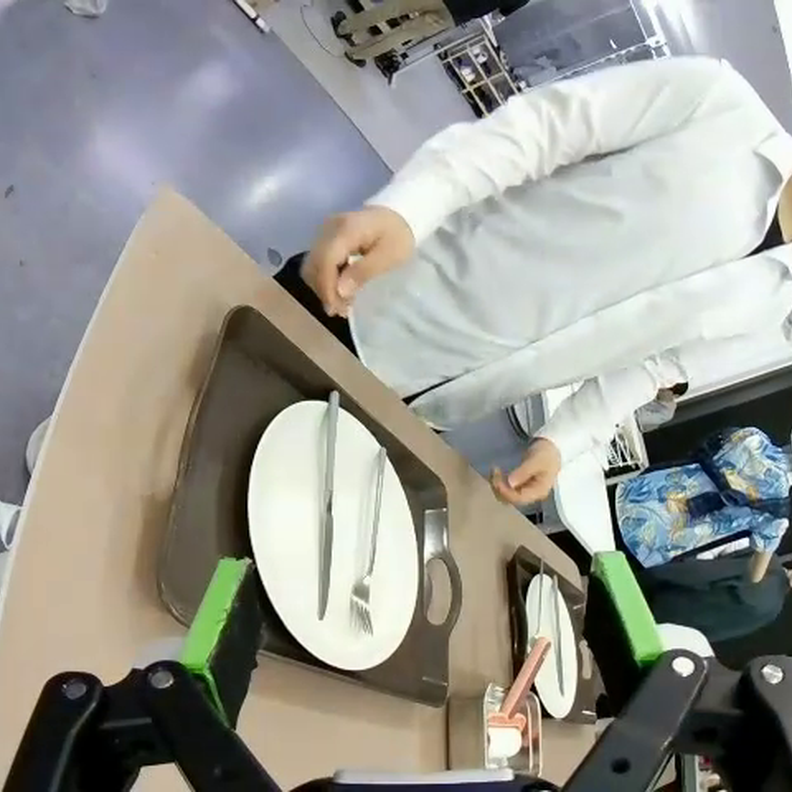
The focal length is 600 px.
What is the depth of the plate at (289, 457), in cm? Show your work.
Actual span ≈ 25.2 cm
Opposite edges: (306, 401), (359, 668)
Span in the image = √((359 - 306)² + (668 - 401)²) = 272 px
Distance = focal length × actual span / span in the image = 600 × 25.2 / 272 = 55.6 cm
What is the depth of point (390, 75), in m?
3.611
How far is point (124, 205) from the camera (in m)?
1.461
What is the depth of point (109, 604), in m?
0.336
